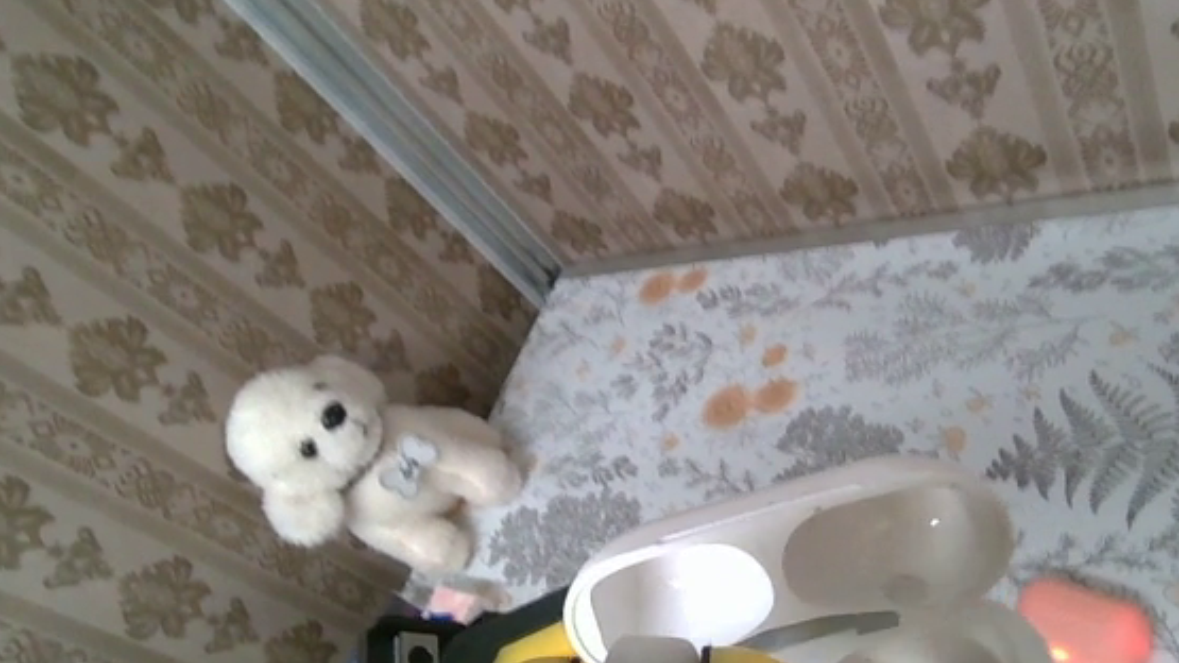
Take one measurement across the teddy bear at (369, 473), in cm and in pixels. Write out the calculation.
Actual span ≈ 19.9 cm
Edge pixels: (230, 411), (452, 510)
Apparent span = √((452 − 230)² + (510 − 411)²) = 243 px
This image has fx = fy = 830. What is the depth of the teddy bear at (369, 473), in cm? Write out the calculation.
Depth = focal length × actual span ÷ apparent span = 830 × 19.9 ÷ 243 = 68.0 cm
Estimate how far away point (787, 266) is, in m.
0.695
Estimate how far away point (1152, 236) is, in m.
0.516
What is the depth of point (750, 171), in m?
0.698
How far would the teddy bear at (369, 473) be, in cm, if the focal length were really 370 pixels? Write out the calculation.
Depth = focal length × actual span ÷ apparent span = 370 × 19.9 ÷ 243 = 30.3 cm
